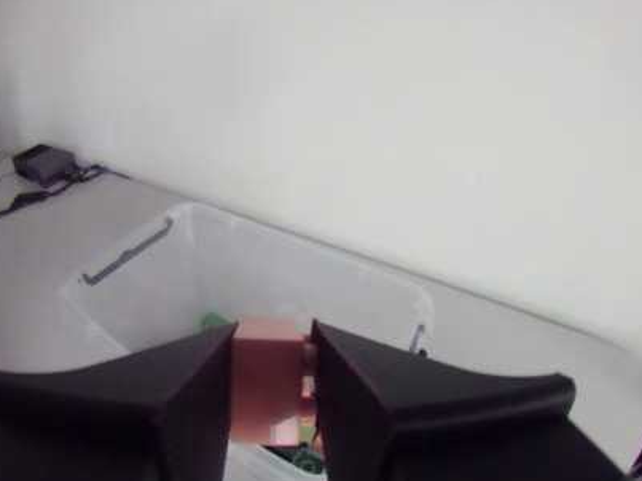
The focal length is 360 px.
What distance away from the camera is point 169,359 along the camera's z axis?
0.211 ft

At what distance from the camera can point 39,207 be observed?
2.183 ft

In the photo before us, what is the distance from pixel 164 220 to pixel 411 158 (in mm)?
343

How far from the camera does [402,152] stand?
1.648ft

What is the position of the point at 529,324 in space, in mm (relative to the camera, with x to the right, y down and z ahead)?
(339, 133, 504)

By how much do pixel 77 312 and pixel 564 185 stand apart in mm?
577

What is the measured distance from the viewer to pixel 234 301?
1.360 ft

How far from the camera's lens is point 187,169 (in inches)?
27.68

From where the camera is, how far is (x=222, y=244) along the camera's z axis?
0.378 m

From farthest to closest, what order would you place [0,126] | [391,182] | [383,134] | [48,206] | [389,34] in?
1. [0,126]
2. [48,206]
3. [391,182]
4. [383,134]
5. [389,34]

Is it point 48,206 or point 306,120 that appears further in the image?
point 48,206

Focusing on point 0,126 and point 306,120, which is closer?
point 306,120

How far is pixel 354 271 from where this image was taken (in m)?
0.317

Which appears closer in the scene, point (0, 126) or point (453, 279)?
point (453, 279)

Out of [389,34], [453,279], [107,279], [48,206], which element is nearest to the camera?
[107,279]

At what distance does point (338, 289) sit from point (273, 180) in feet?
1.135

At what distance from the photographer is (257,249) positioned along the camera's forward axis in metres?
0.358

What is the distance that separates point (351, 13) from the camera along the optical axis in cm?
41.9

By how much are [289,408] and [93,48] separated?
2.909ft

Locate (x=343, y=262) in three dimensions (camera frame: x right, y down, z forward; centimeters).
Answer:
(2.0, 1.9, 31.9)

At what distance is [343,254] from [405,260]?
4.22 inches

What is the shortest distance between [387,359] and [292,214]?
58.7cm

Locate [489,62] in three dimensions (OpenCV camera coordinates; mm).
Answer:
(219, -220, 383)
